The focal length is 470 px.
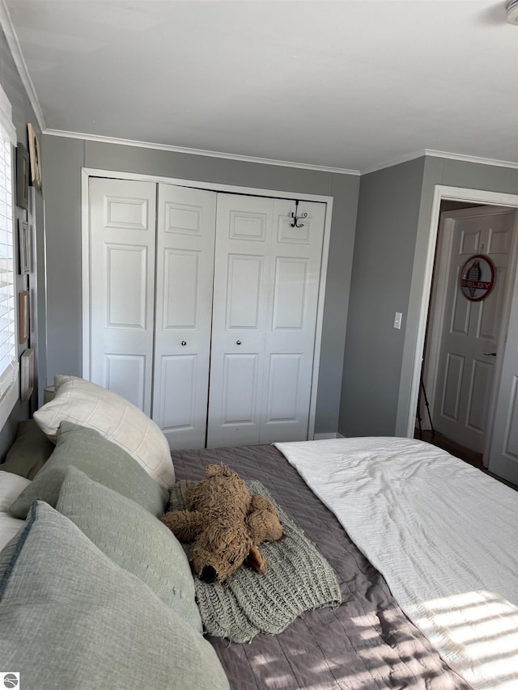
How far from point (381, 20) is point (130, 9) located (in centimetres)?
85

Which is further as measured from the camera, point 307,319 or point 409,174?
point 307,319

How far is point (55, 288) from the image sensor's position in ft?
10.8

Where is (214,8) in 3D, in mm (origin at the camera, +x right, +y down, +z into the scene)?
(-149, -1117, 1556)

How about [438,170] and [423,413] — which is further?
[423,413]

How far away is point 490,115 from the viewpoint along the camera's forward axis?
2.37 m

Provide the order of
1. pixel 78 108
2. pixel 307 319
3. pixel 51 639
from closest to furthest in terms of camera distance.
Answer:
pixel 51 639, pixel 78 108, pixel 307 319

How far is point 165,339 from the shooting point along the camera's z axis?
11.8ft

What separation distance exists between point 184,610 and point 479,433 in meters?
3.79

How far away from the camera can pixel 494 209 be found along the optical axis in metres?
3.96

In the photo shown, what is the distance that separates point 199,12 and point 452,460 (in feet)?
7.04

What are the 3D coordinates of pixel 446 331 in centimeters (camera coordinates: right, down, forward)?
(182, -13, 455)

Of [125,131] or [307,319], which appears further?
[307,319]

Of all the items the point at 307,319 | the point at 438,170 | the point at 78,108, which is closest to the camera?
the point at 78,108

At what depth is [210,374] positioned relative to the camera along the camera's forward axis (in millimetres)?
3785

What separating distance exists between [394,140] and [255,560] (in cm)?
260

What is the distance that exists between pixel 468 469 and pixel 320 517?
0.87m

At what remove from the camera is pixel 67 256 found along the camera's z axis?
3.29m

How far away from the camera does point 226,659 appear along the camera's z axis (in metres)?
1.06

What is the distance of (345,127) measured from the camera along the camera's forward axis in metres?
2.71

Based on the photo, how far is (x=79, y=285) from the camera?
334cm

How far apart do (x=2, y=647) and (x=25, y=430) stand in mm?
1355

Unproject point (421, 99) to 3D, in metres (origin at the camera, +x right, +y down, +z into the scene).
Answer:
(0.77, -1.16, 2.23)
